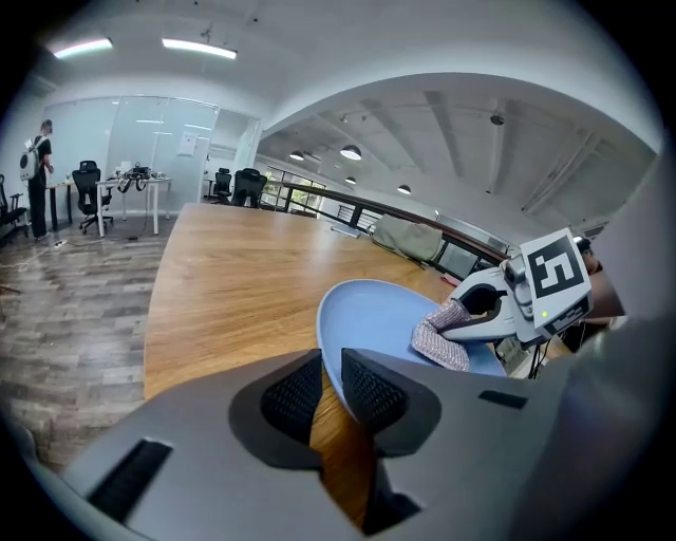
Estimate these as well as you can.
lens-to-spot at pixel 305,358 distance (mm): 92
farther object (the spot at pixel 308,170 | the spot at pixel 406,381): spot at pixel 308,170
camera range to the spot at pixel 358,292 (mm): 223
the spot at pixel 424,174 camera distance (mm): 4353
closest between the spot at pixel 363,268 and the spot at pixel 331,276: spot at pixel 331,276
